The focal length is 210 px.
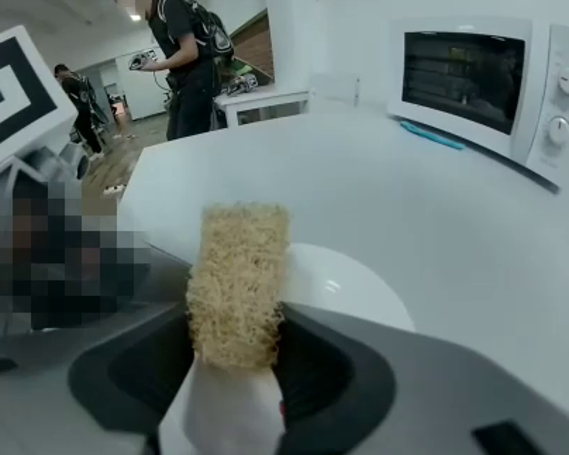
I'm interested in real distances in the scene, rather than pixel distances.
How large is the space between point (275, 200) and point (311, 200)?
0.042m

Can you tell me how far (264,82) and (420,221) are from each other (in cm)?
135.7

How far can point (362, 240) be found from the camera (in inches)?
7.74

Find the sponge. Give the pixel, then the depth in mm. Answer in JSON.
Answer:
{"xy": [235, 276], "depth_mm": 94}

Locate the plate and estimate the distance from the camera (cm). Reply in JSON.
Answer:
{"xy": [341, 282], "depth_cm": 15.2}

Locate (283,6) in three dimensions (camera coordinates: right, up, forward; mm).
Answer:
(95, 1439, 994)

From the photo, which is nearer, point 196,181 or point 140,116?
point 196,181

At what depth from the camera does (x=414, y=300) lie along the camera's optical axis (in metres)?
0.149

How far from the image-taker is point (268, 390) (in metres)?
0.107

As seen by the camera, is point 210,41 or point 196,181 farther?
point 210,41

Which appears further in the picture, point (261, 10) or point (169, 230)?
point (261, 10)

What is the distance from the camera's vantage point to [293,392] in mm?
87

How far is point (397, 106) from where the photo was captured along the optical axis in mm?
474

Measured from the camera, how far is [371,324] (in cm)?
7.8

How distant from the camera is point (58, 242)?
60 mm

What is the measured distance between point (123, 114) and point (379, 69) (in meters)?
5.498

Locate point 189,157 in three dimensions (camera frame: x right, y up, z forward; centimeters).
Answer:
(-18.2, 13.7, 36.9)

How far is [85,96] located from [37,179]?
377.5cm

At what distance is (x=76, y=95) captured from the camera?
5.774ft
